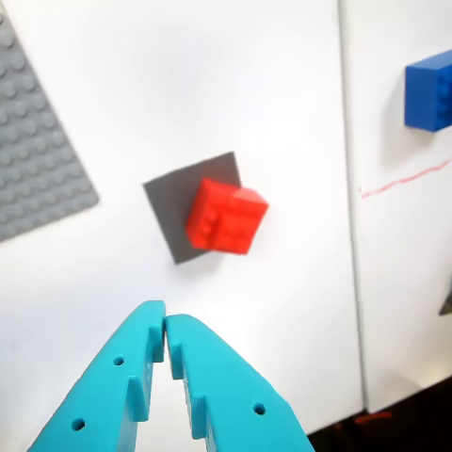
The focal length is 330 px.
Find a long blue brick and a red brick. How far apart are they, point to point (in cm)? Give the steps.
Long blue brick: at (445, 86), depth ~ 13.9 cm
Red brick: at (225, 217), depth ~ 14.5 cm
Difference across the image ~ 10.8 cm
Depth difference = 14.5 - 13.9 = 0.6 cm
Straight-line distance = sqrt(difference across the image**2 + depth difference**2) = sqrt(10.8**2 + 0.6**2) = 10.8 cm
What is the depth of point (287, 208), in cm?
17.7
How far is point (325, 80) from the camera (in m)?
0.15
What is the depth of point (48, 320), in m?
0.18
